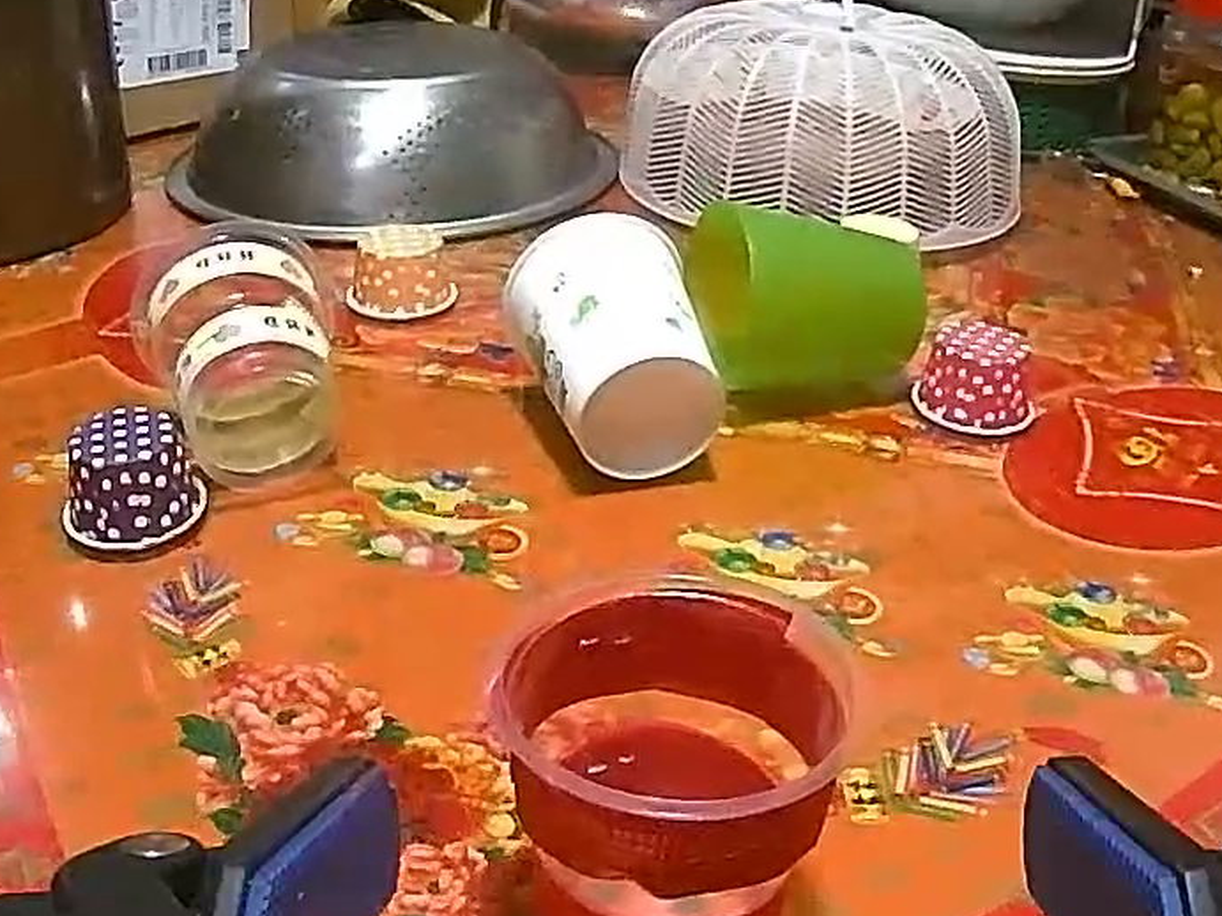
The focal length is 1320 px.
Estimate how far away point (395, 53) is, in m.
0.663
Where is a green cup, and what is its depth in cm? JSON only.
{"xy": [809, 296], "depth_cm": 47.3}
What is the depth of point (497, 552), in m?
0.411
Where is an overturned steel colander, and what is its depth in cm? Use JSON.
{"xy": [397, 128], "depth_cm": 62.5}
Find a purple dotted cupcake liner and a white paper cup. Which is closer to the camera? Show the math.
Purple dotted cupcake liner: pixel (131, 478), depth ≈ 38.1 cm
White paper cup: pixel (614, 340), depth ≈ 42.5 cm
Depths: 38.1 < 42.5
Answer: purple dotted cupcake liner
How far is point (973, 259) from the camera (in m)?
0.657
